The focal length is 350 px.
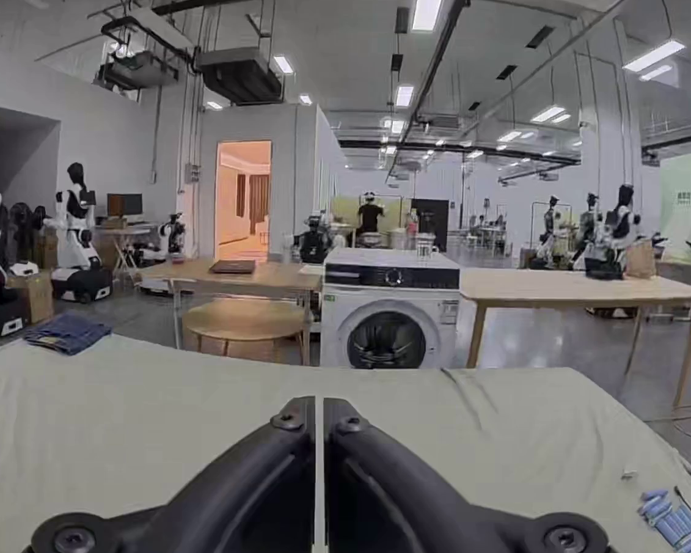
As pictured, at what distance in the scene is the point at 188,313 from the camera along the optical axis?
6.413ft

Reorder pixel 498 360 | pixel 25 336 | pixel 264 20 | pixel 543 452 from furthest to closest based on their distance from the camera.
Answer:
pixel 264 20 > pixel 498 360 > pixel 25 336 > pixel 543 452

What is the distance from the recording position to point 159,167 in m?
5.478

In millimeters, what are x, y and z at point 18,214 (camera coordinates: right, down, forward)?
(-4371, -742, 3206)

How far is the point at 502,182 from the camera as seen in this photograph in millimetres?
7752

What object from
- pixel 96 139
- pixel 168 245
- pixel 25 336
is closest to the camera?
pixel 25 336

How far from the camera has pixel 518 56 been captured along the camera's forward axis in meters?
6.686

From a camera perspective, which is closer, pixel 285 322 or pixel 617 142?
pixel 285 322

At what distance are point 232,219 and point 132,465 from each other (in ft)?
21.557

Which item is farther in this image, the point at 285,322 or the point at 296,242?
the point at 296,242

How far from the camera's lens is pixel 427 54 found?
7270mm

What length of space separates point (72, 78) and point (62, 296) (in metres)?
3.312

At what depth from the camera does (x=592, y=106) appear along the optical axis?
16.122ft

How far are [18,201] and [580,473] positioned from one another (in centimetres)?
631.0

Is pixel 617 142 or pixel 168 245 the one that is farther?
pixel 617 142

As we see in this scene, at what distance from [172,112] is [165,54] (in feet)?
3.581

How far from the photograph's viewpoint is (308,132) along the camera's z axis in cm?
608.9

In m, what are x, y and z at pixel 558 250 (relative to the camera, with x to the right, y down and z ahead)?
(3.952, -0.401, 5.678)

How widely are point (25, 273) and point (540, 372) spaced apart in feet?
12.310

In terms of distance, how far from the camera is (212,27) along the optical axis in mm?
5126

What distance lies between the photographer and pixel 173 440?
0.632 m

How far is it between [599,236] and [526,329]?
2.264 m

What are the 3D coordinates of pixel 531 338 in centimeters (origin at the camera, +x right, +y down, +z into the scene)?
(180.3, 62.4, 304.9)
